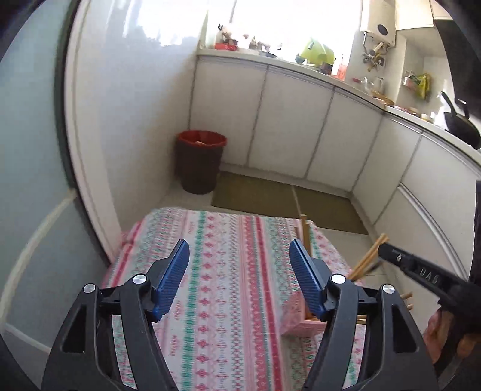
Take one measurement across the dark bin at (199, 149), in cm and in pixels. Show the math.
Real size ≈ 37.0 cm
Opposite edges: (188, 192), (204, 130)
Size in the image = √((204 - 188)² + (192 - 130)²) = 64 px
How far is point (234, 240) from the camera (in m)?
0.446
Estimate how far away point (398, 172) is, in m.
0.738
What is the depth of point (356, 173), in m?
1.136
